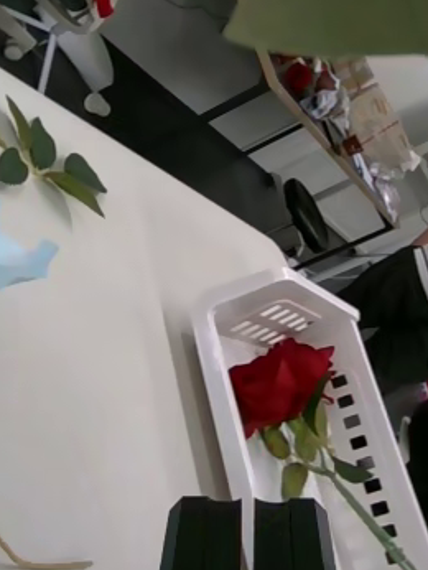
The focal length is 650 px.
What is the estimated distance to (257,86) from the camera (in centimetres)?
186.7

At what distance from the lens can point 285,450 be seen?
72.6cm

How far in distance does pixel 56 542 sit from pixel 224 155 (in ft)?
10.247

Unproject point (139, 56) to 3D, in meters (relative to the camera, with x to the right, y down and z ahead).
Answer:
(-0.331, -1.003, 2.754)

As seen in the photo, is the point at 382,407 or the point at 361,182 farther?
the point at 361,182

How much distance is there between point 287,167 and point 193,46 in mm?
1412

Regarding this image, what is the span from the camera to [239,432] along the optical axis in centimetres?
60.0

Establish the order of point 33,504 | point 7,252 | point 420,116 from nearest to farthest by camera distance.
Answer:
point 7,252 → point 33,504 → point 420,116

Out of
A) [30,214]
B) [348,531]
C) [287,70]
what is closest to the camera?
[30,214]

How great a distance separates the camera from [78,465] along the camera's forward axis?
462 millimetres

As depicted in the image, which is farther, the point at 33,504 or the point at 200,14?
the point at 200,14

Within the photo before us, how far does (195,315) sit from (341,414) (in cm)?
29.1

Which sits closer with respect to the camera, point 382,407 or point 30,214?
point 30,214

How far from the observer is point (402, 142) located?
2796 millimetres

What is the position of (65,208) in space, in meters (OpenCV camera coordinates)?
(-0.128, -0.067, 0.560)

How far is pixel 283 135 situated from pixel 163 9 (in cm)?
135.0

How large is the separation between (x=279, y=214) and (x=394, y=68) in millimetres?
1133

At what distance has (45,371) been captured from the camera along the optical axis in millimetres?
465

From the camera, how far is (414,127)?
381.7 centimetres

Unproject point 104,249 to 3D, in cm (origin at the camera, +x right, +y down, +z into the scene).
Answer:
(-9.8, -3.3, 59.1)

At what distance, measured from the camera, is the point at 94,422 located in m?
0.494

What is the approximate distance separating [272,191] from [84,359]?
11.634 ft

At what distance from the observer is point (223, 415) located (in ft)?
1.980
